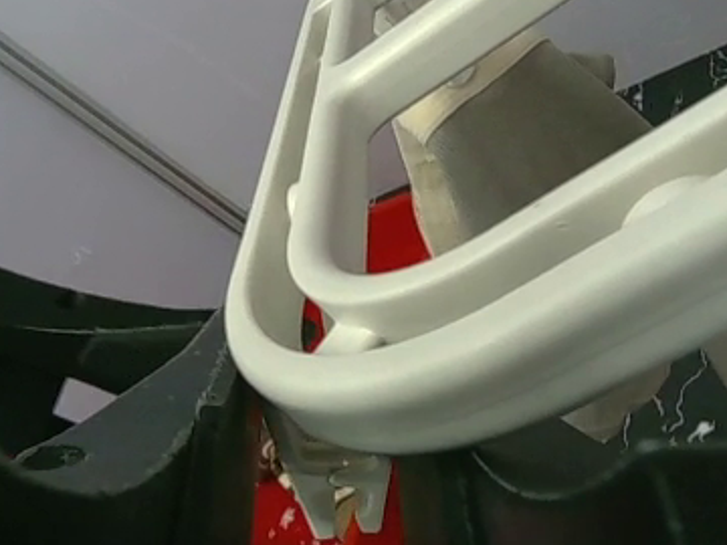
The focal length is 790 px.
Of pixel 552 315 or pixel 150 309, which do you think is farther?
pixel 150 309

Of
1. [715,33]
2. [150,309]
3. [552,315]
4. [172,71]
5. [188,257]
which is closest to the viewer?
[552,315]

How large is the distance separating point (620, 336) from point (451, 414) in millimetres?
19

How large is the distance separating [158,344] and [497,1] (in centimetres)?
14.0

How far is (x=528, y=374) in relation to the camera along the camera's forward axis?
0.083m

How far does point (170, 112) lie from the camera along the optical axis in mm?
1055

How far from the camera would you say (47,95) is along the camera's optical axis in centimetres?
104.2

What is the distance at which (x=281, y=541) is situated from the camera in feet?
2.740

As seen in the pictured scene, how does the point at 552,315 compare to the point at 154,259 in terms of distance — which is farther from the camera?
the point at 154,259

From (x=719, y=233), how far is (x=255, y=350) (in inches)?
2.13

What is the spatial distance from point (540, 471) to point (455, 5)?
10.7cm

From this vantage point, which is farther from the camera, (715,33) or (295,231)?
(715,33)

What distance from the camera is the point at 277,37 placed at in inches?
35.62

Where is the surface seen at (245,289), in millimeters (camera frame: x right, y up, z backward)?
(-17, -2, -112)

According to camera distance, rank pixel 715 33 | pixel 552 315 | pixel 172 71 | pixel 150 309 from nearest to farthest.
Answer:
pixel 552 315, pixel 150 309, pixel 715 33, pixel 172 71

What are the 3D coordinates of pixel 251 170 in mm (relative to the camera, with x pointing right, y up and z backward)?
(-163, 148, -1133)

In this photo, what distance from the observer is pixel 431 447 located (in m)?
0.082

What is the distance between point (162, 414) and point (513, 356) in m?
0.039

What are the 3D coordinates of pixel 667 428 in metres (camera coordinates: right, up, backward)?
(0.235, -0.120, -0.630)

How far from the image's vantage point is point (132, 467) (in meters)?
0.073

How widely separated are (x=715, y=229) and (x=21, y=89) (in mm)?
1094

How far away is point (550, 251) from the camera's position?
89 millimetres

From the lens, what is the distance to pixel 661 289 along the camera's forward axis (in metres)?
0.080
